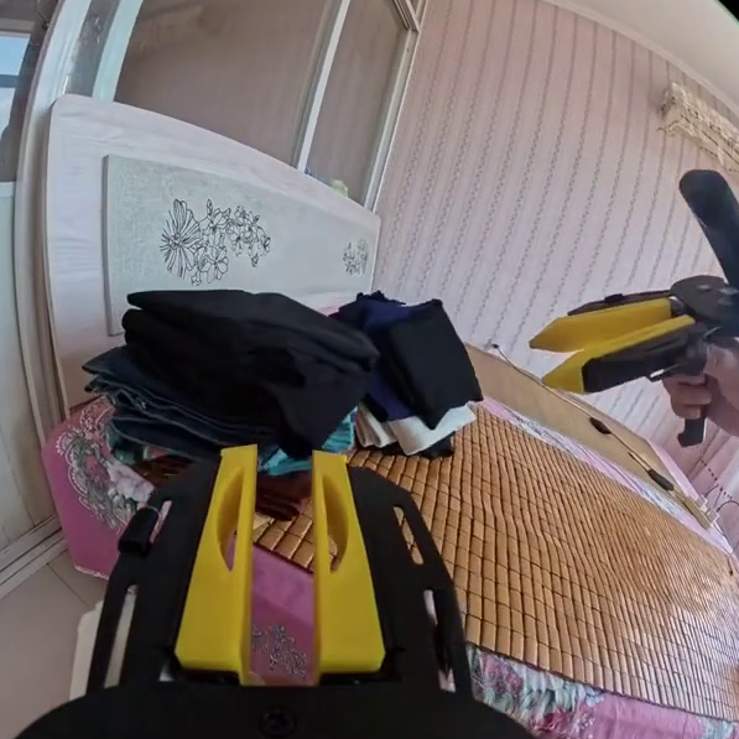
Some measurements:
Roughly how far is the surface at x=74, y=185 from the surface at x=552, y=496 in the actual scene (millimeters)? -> They're about 1315 millimeters apart.
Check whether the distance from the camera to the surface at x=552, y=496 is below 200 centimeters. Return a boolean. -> true
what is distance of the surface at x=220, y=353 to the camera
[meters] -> About 0.347 meters from the camera.
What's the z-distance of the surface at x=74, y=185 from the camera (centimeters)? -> 45.8 centimeters, roughly.
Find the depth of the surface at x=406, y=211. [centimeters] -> Approximately 242.2 centimeters.
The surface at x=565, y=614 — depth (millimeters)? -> Looks like 489 millimeters.
